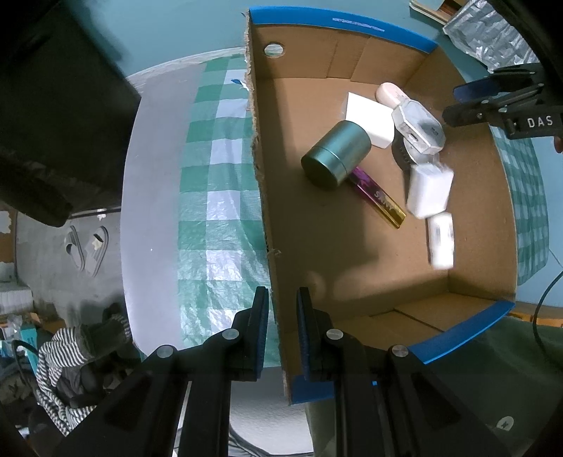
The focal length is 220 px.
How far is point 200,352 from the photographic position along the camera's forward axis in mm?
70

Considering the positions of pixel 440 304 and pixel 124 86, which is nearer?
pixel 440 304

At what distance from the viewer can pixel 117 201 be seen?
0.70 meters

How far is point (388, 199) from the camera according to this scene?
20.4 cm

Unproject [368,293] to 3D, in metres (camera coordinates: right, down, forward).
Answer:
(0.093, 0.059, 0.206)

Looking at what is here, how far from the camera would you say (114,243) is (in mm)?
893

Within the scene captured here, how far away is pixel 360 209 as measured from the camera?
21.2cm

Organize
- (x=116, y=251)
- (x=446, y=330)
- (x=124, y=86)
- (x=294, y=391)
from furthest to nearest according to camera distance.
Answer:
(x=116, y=251), (x=124, y=86), (x=446, y=330), (x=294, y=391)

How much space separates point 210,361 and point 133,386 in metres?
0.03

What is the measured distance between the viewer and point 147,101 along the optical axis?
213 millimetres

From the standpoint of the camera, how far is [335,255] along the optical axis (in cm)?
20.8

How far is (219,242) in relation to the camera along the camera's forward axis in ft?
0.67

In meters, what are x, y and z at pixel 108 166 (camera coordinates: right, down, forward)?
(-0.588, -0.239, 0.537)

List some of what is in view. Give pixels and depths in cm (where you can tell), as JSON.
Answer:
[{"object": "pale oval case", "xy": [388, 93], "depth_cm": 19.8}, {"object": "open cardboard box", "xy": [352, 253], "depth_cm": 20.8}, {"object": "silver foil bag", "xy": [489, 31]}, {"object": "clear octagonal case", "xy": [418, 129]}, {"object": "flat white box", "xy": [369, 117], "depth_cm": 19.1}, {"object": "green tin", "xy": [335, 154], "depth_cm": 17.0}]

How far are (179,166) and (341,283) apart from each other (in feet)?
0.69

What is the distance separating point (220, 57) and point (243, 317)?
328 mm

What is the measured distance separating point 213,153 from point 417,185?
21.6 centimetres

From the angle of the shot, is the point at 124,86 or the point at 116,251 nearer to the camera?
the point at 124,86
